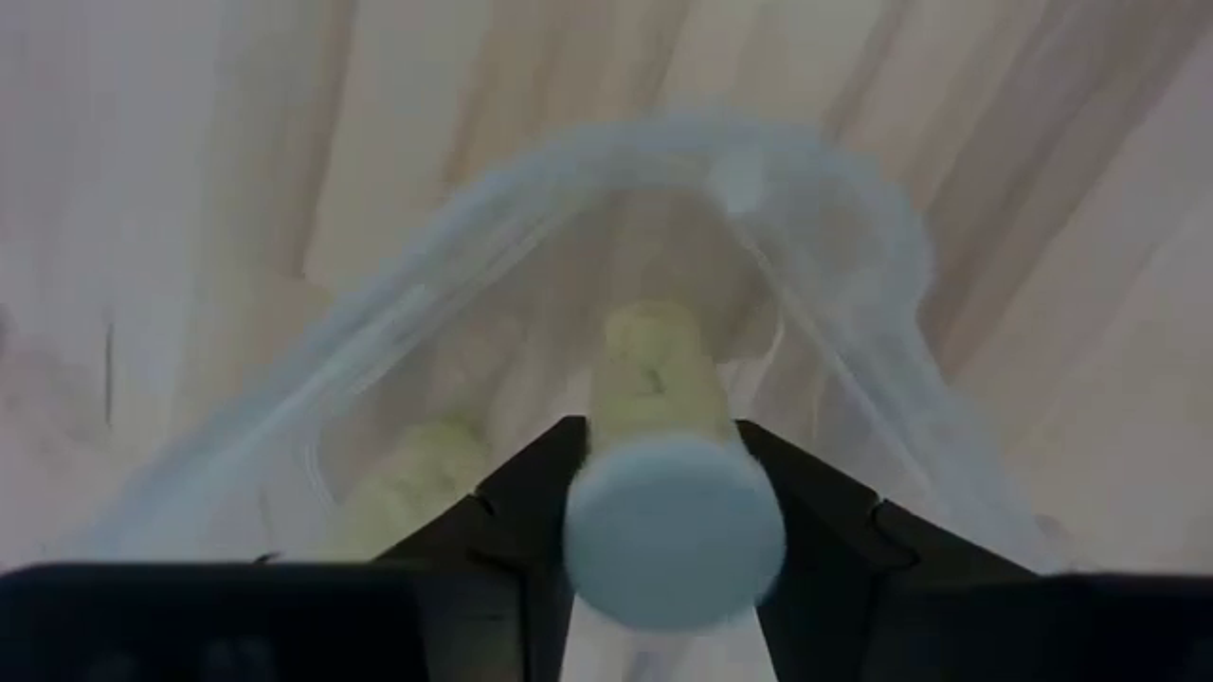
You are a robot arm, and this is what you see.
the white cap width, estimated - 25 millimeters
